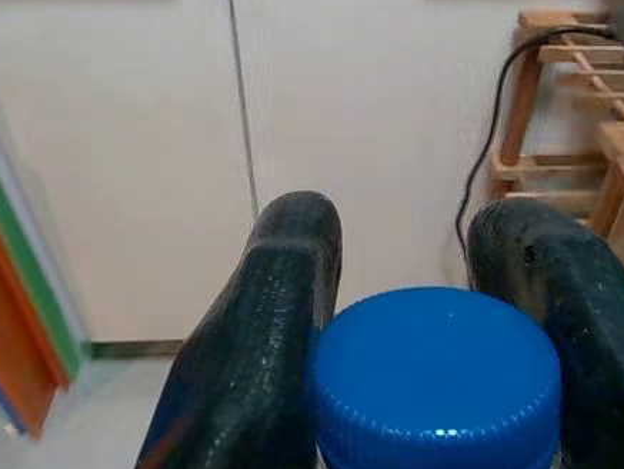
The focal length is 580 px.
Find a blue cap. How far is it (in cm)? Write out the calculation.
Position in the image: (434, 395)
Opposite edges: (314, 403), (560, 403)
Size in the image = 560 − 314 = 246 px
True size ≈ 2.6 cm
Distance = focal length × true size ÷ size in the image = 580 × 2.6 ÷ 246 = 6.1 cm
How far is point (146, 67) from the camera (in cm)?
63.0
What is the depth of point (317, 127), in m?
0.686
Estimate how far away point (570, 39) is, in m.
0.571
